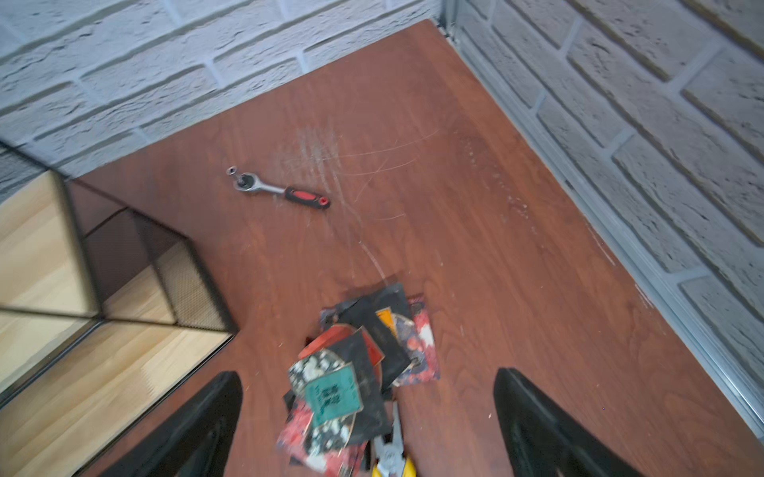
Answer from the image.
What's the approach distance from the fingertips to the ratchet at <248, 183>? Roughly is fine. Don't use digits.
three hundred nine millimetres
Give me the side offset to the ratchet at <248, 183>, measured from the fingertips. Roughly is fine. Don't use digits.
one hundred eighty millimetres to the left
